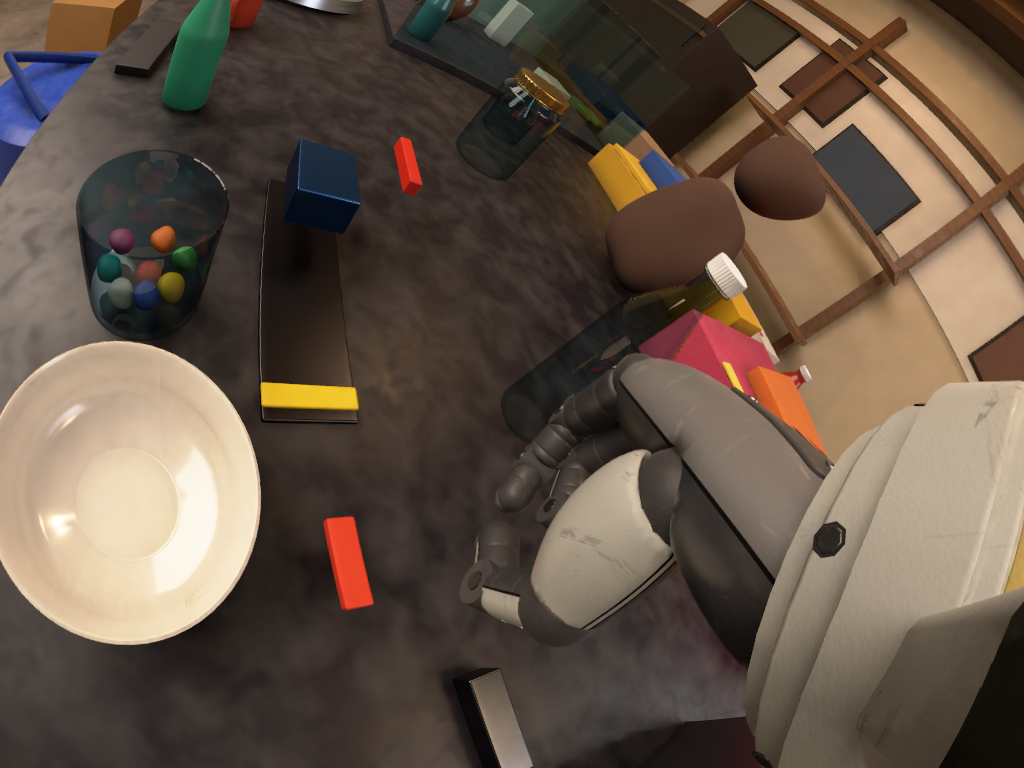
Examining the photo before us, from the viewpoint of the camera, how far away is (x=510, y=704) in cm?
27.2

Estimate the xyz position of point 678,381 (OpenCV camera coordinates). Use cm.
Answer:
(3.5, -0.1, 9.1)

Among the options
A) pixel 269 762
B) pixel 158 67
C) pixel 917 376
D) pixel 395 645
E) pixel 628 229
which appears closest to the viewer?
pixel 269 762

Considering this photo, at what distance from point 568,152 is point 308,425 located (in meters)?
1.082

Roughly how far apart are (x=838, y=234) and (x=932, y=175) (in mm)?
720

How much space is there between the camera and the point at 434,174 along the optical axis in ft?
1.994

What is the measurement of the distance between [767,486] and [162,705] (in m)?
0.309

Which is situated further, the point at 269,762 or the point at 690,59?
the point at 690,59

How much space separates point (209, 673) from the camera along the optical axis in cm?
18.5

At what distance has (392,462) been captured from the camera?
34.8 cm

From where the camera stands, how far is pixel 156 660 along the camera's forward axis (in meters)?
0.167

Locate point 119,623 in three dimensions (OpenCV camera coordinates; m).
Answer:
(-0.202, 0.123, 0.143)

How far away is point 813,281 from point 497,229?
2283 mm

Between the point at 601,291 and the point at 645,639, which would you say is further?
the point at 601,291

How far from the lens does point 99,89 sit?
27.8 cm

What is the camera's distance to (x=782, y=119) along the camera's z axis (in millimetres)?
2093

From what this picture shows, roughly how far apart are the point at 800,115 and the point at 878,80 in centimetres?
61.4

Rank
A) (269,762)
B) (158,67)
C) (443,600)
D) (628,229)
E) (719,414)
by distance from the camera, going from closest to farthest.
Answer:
(719,414) → (269,762) → (443,600) → (158,67) → (628,229)

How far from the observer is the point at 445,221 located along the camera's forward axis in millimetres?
563

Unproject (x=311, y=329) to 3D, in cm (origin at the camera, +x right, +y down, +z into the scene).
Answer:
(-16.9, -4.6, 35.2)

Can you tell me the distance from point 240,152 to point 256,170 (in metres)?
0.036

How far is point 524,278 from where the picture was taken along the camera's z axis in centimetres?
61.5

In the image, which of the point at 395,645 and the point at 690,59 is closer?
the point at 395,645
